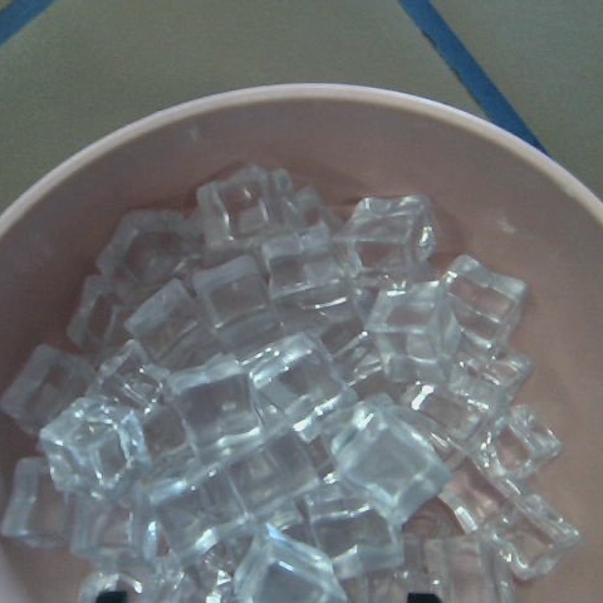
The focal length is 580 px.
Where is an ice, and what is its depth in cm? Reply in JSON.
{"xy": [54, 376], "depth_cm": 18.3}
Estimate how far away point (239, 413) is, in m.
0.174
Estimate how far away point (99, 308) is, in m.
0.184
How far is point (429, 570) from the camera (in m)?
0.188
